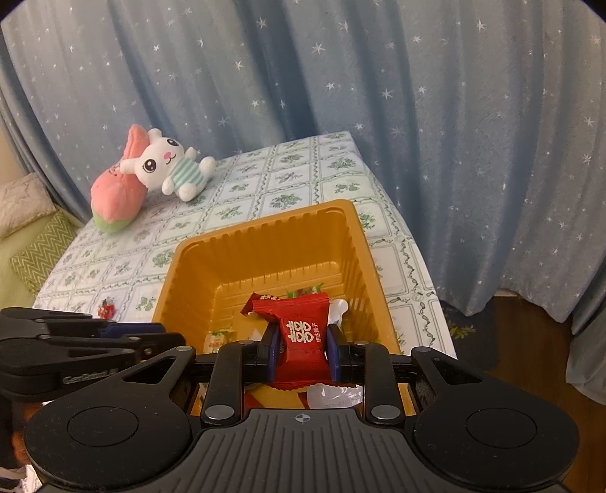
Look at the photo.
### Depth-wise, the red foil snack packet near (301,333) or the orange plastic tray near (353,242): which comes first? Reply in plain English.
I'd say the red foil snack packet.

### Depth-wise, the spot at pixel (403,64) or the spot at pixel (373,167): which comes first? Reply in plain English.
I'd say the spot at pixel (403,64).

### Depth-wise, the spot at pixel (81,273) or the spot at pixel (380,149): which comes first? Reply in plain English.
I'd say the spot at pixel (81,273).

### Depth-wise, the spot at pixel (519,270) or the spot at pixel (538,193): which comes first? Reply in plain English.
I'd say the spot at pixel (538,193).

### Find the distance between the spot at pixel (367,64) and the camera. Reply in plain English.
About 53.6 cm.

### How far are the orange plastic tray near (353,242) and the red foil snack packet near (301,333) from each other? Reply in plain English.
They're about 14.7 cm apart.

